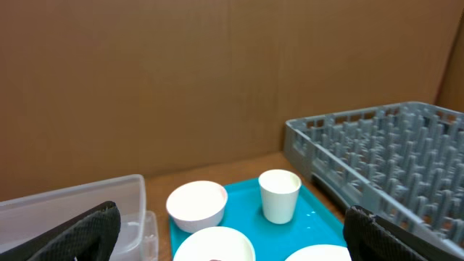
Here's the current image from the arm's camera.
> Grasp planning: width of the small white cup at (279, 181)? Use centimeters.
6.4
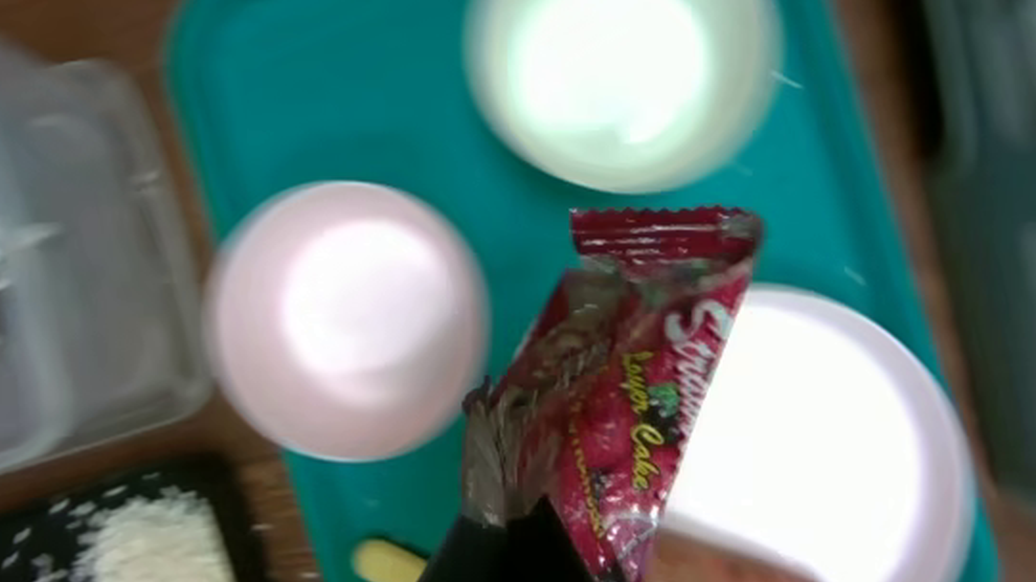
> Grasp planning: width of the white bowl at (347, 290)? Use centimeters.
12.1
